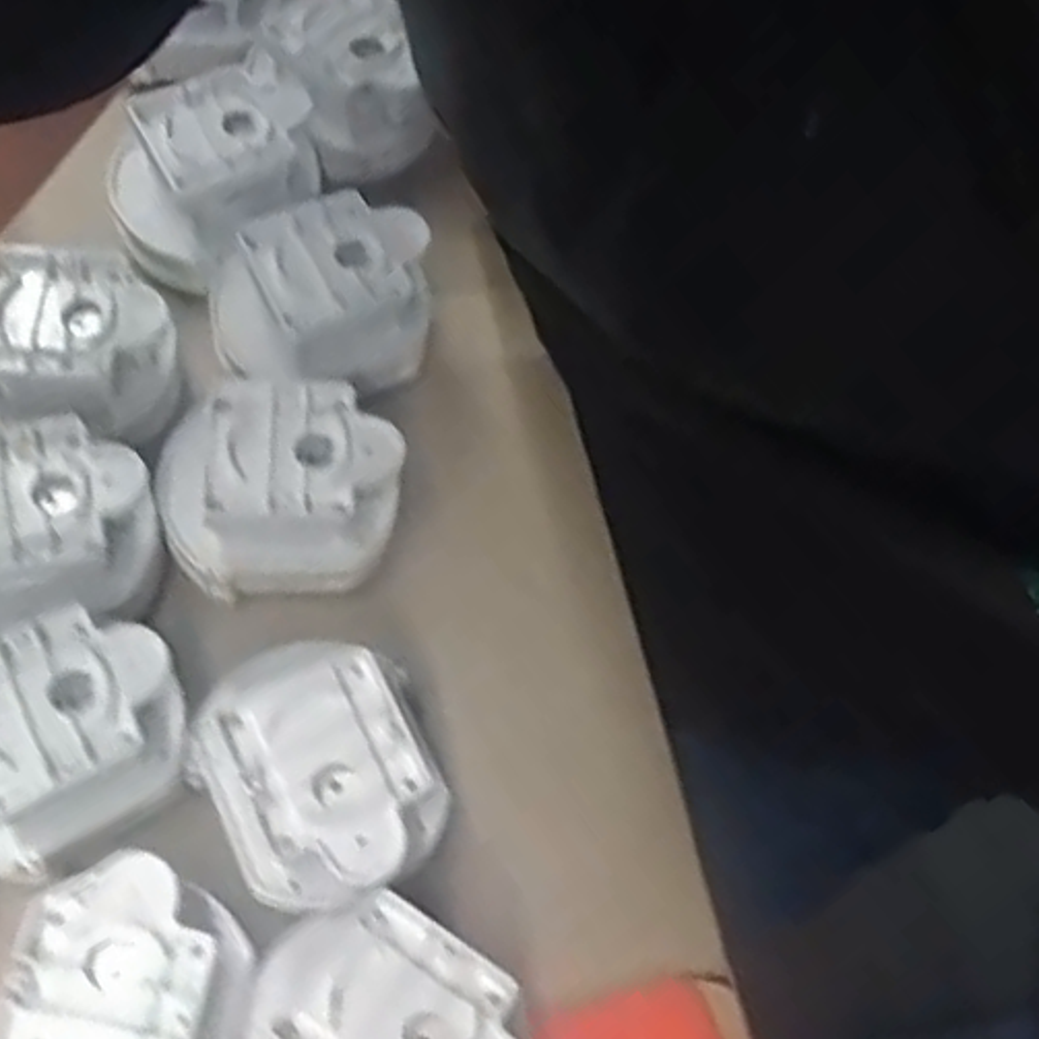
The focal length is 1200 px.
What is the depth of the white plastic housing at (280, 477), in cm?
36.0
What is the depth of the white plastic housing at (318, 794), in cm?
31.9
